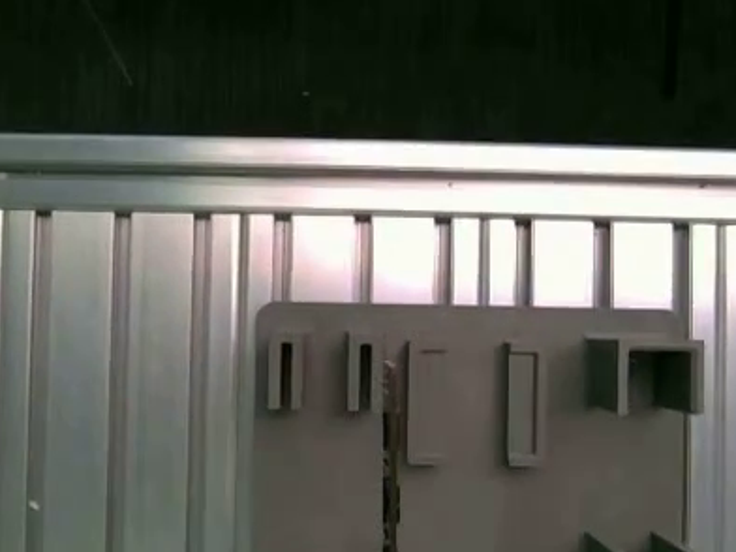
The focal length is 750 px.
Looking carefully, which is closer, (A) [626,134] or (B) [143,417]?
(B) [143,417]

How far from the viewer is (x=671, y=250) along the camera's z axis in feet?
1.221

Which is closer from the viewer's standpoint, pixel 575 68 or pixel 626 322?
pixel 626 322

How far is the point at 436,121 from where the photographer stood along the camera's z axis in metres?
1.145

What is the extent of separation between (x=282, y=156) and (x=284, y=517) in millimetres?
174

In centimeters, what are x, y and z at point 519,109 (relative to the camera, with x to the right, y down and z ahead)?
(23.0, -25.2, 115.0)

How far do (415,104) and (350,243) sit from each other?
0.823 meters

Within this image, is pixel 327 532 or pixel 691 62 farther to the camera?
pixel 691 62

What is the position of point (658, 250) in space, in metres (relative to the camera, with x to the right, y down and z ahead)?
(0.143, -0.012, 0.371)

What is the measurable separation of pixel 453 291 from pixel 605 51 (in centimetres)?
92.9

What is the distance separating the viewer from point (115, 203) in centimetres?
36.1

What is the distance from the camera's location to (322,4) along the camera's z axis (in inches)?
45.48

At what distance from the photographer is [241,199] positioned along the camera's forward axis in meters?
0.364

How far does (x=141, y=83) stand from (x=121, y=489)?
0.914 metres

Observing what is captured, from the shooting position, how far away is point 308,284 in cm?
36.2

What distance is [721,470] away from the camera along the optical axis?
0.365 metres

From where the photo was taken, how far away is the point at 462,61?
1153mm

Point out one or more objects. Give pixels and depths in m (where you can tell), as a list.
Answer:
- grey fixture plate (466, 507): 0.352 m
- ram (391, 472)
